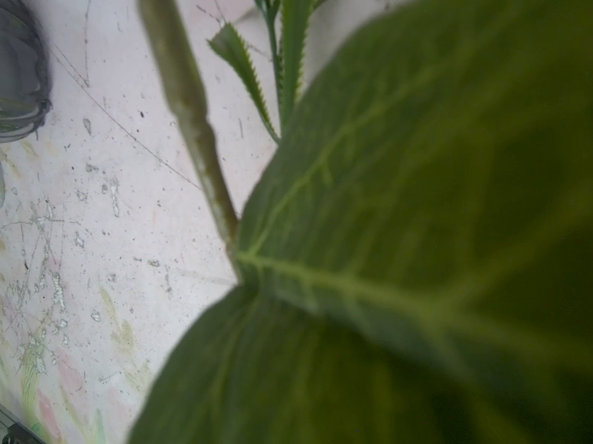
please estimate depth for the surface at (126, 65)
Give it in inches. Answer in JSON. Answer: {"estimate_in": 5.1}
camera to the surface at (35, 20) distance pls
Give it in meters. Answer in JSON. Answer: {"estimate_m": 0.156}
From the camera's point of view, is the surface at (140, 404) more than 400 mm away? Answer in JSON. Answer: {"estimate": false}
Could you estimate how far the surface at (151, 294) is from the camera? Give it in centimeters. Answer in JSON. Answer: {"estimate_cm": 16.4}
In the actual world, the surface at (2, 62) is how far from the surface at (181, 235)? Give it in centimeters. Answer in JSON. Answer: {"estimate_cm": 14.9}
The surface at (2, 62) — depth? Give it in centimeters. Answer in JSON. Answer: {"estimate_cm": 13.9}
